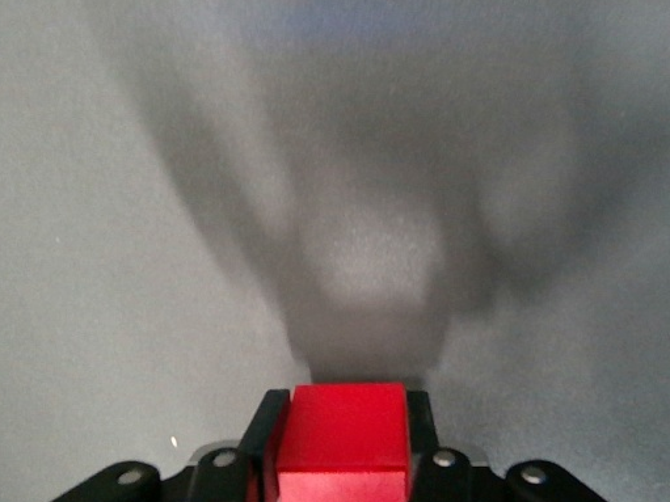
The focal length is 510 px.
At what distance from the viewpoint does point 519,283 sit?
0.489 feet

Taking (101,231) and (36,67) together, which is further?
(101,231)

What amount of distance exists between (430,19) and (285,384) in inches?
4.90

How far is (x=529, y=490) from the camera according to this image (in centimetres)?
10.1

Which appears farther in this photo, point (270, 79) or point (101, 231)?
point (101, 231)

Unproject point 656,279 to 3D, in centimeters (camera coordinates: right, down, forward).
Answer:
(9.5, 0.9, 14.3)

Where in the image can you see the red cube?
[341,458]

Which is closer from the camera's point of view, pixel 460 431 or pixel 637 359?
pixel 637 359

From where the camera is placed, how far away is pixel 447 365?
0.166 m

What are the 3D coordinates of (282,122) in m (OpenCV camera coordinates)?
(-0.014, -0.034, 0.134)

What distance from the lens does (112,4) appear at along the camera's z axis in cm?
12.5

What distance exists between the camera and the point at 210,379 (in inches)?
7.13

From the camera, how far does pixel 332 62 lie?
12.5cm

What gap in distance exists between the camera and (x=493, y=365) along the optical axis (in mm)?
164

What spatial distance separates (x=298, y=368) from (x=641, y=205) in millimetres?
117

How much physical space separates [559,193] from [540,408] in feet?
0.261

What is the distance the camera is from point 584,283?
146mm

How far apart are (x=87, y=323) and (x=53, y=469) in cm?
8.3
